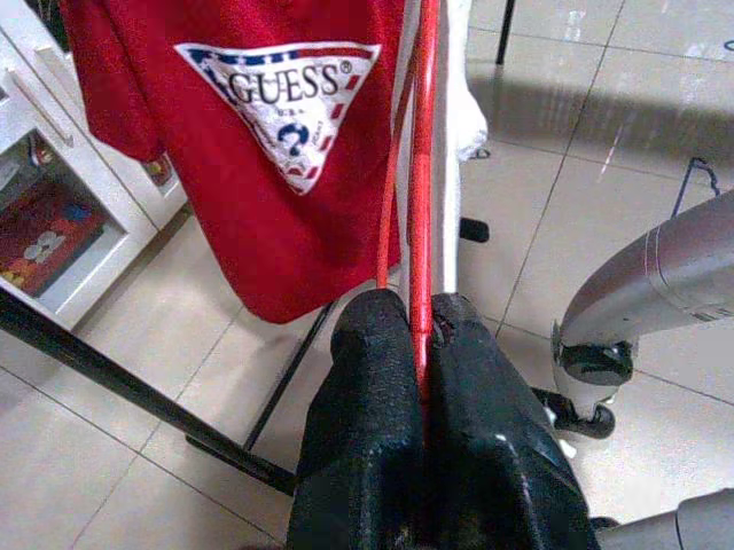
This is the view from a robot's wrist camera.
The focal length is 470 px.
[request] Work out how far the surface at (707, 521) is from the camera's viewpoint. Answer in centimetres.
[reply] The estimated depth of the surface at (707, 521) from the camera is 33.6 centimetres.
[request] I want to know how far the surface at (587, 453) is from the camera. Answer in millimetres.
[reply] In this image, the depth of the surface at (587, 453) is roughly 829 millimetres.
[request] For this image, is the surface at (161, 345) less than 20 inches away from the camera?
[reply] Nope.
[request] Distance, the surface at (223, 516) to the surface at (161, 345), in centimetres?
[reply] As the crow flies, the surface at (223, 516) to the surface at (161, 345) is 39.0 centimetres.
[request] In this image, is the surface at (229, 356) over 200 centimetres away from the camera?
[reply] Nope.
